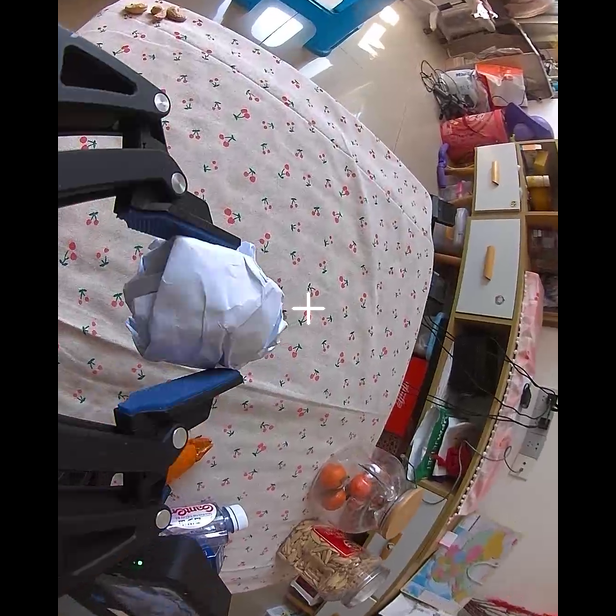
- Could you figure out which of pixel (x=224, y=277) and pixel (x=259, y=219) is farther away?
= pixel (x=259, y=219)
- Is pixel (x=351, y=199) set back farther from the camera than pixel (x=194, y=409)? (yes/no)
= yes
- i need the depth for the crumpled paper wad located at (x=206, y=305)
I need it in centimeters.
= 8.4
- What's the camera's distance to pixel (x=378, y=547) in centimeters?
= 68.4
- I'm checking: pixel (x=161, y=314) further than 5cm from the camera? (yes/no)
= yes
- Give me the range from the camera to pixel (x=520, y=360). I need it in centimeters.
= 67.2
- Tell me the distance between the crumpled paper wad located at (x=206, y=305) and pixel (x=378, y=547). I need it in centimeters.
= 104.0
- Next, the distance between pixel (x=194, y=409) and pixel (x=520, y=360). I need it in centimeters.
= 90.6
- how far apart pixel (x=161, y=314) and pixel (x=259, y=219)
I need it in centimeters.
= 20.1
